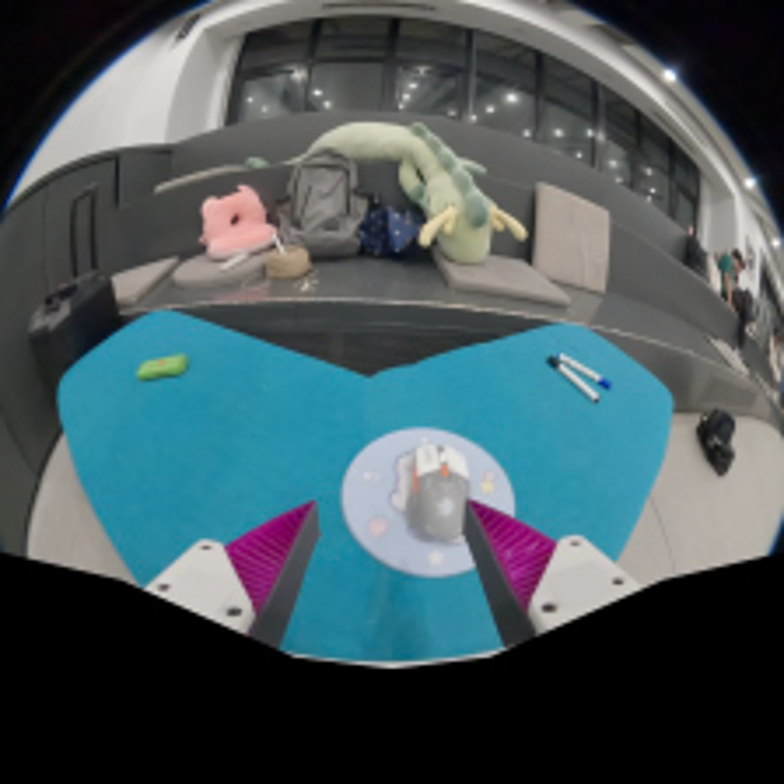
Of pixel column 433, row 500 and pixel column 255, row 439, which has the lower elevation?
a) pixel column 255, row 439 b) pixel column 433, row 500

a

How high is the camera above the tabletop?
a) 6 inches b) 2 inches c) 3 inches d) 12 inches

d

